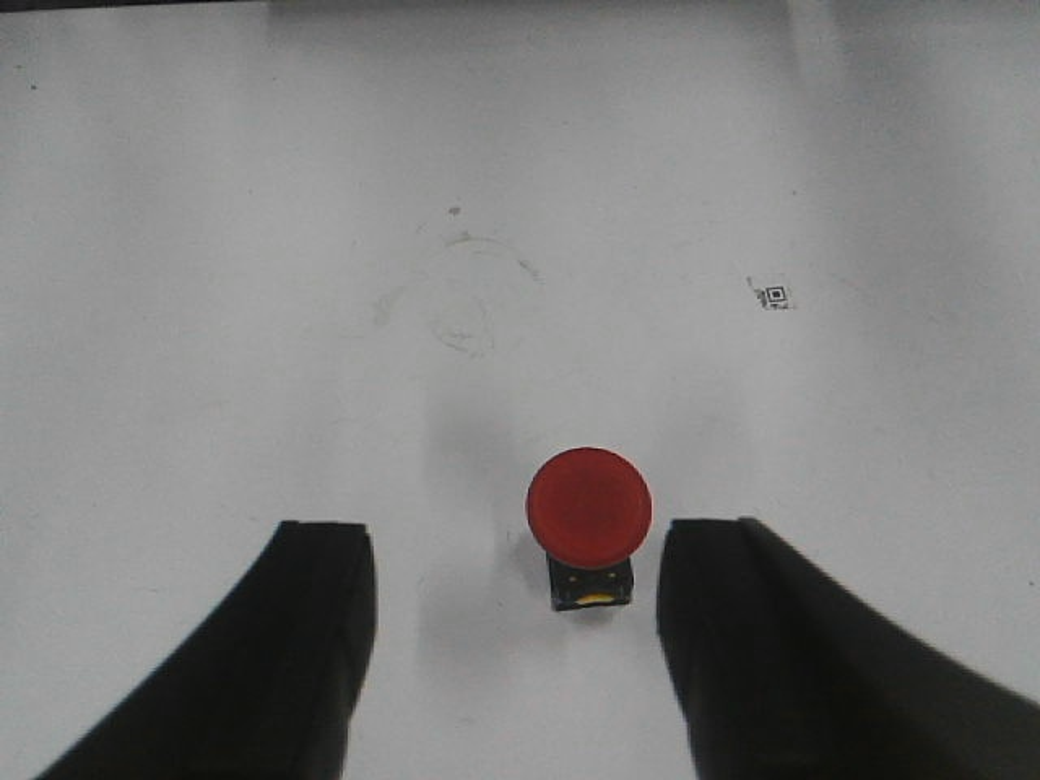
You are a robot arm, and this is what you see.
the red button at x=587, y=496 depth estimate ... 24.4 cm
the red button at x=587, y=496 grip opening ... 3.7 cm
